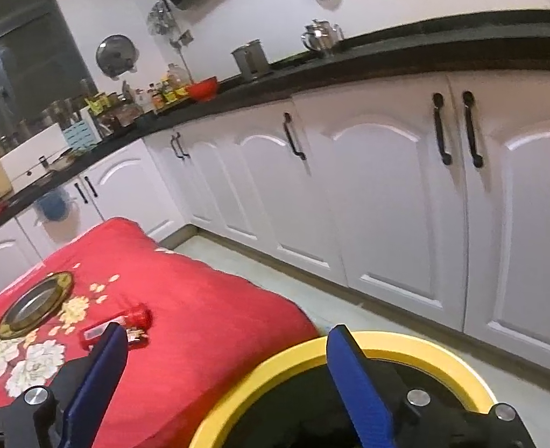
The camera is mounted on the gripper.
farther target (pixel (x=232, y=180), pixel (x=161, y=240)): Pixel (x=161, y=240)
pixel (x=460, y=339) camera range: 2.5 feet
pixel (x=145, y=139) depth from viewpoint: 5.5 feet
